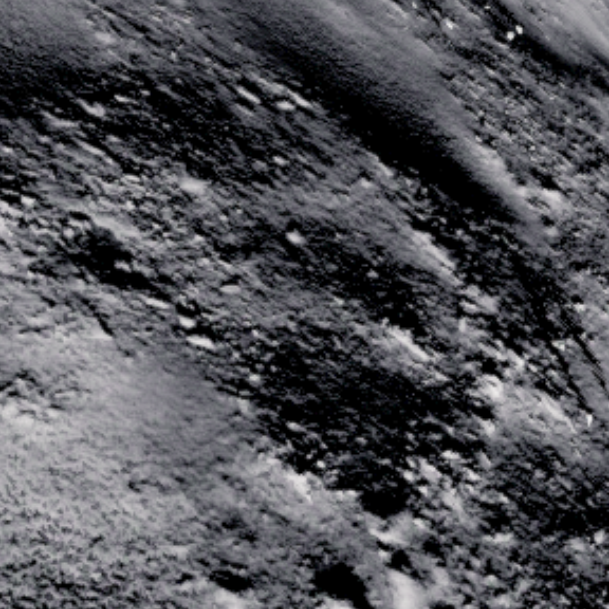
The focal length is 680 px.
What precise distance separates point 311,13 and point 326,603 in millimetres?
1993

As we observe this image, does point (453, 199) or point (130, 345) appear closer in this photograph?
point (130, 345)

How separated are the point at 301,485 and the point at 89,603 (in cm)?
41

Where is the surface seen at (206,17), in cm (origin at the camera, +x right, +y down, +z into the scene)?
(-30, -88, 196)

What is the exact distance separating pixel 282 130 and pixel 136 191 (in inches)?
23.3

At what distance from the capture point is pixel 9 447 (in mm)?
1044

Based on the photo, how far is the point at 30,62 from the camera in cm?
144

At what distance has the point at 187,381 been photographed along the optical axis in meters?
1.27

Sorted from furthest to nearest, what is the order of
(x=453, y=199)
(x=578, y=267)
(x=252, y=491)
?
(x=578, y=267)
(x=453, y=199)
(x=252, y=491)

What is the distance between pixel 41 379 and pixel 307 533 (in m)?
0.52

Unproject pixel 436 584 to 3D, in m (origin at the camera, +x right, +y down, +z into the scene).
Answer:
(0.25, 0.50, 1.38)

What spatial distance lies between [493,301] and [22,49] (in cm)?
148

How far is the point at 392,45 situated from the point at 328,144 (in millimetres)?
1017

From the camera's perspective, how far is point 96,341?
1.20 m

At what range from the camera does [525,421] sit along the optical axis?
1.88 meters

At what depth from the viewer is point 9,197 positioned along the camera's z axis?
124 cm

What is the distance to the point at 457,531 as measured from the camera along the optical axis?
150 cm

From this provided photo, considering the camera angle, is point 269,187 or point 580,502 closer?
point 269,187

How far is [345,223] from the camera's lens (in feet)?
6.00

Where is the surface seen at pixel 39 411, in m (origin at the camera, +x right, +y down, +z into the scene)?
(-0.40, 0.15, 1.09)

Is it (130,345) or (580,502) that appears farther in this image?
(580,502)

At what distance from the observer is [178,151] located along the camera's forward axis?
5.15 feet

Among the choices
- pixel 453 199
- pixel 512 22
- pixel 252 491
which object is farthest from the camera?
pixel 512 22
